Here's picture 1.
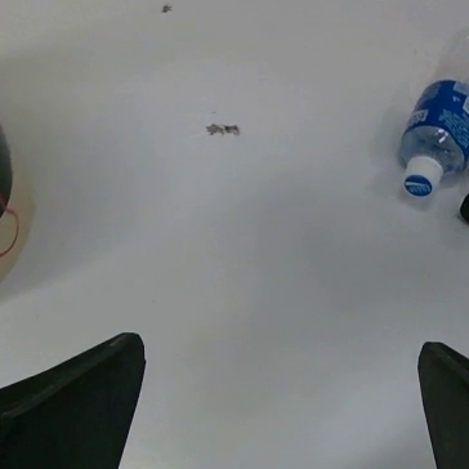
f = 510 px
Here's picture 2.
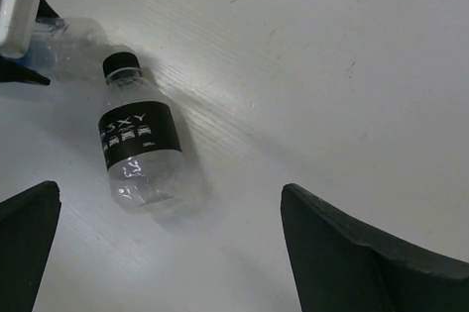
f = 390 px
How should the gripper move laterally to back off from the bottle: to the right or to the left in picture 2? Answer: right
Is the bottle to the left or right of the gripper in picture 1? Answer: right
